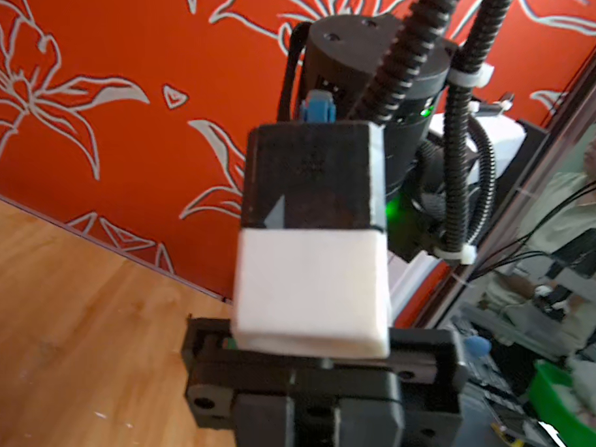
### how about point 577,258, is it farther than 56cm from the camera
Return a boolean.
true

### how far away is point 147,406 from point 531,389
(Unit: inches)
~45.0in

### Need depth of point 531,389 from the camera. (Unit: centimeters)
The camera is 127.5cm from point 531,389.

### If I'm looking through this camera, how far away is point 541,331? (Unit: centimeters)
About 133.2cm.

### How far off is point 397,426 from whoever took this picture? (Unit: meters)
I'd say 0.160m.

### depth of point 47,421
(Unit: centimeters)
Approximately 42.6cm.

